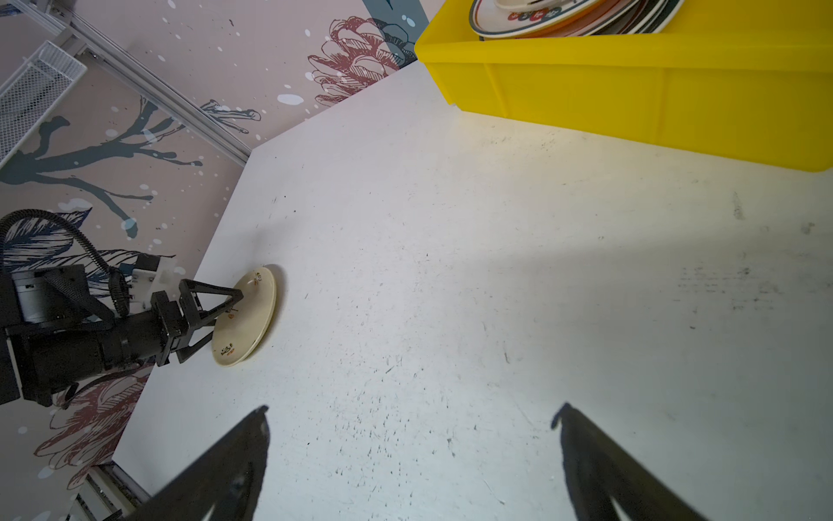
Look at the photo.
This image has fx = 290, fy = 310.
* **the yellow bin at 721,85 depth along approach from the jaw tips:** 0.142 m
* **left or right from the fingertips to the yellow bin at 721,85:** Right
